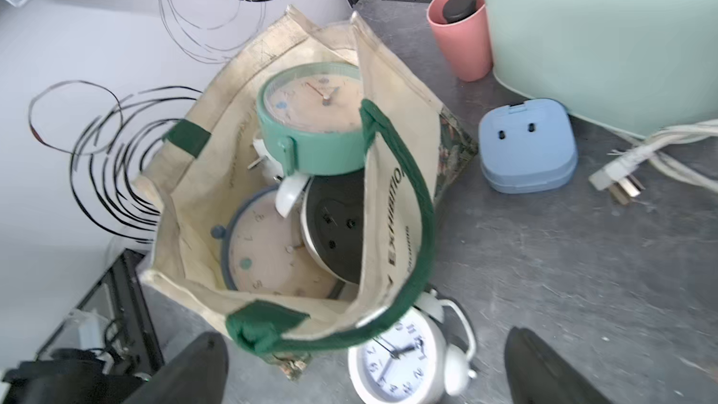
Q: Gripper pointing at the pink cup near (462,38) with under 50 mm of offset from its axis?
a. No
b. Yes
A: a. No
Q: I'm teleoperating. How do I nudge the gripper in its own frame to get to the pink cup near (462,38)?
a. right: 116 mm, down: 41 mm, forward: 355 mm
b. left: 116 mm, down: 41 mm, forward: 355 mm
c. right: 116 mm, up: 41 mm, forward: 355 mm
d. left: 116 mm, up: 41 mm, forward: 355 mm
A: c. right: 116 mm, up: 41 mm, forward: 355 mm
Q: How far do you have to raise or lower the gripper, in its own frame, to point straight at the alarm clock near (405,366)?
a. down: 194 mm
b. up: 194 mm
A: a. down: 194 mm
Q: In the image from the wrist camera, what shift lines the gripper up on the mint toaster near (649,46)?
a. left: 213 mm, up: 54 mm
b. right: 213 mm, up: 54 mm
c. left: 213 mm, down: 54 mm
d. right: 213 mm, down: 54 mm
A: b. right: 213 mm, up: 54 mm
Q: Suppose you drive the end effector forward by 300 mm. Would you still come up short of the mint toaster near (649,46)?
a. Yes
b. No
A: b. No
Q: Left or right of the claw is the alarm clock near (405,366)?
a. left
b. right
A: b. right
